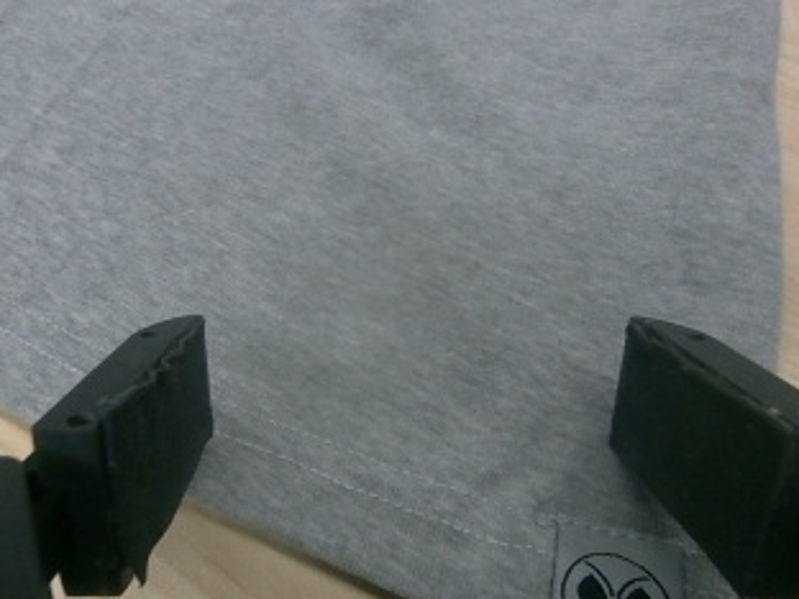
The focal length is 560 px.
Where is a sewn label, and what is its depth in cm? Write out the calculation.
Location: (618, 569)
Opposite edges: (556, 568), (682, 568)
Size in pixels = 682 − 556 = 126 px
True size ≈ 2.2 cm
Depth = focal length × true size / size in pixels = 560 × 2.2 / 126 = 9.8 cm
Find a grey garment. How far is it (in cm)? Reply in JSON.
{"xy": [416, 183], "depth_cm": 14.2}
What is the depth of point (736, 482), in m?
0.066
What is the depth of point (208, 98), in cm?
15.9
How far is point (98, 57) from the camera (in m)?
0.169
